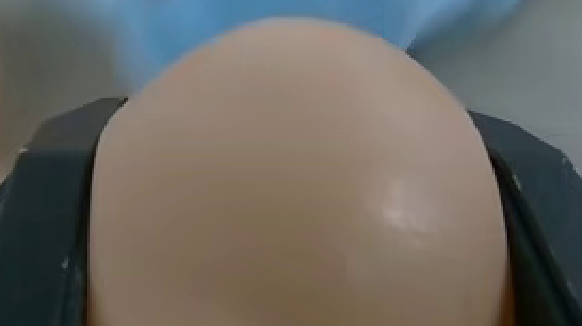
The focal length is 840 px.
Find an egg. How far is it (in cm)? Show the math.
Location: (303, 307)
Edges: (90, 291), (510, 291)
Size in pixels = 510 - 90 = 420 px
Physical size ≈ 3.3 cm
Distance from the camera = focal length · physical size / size in pixels = 840 · 3.3 / 420 = 6.6 cm
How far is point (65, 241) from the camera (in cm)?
6.7
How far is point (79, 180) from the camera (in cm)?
7.3
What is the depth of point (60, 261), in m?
0.065
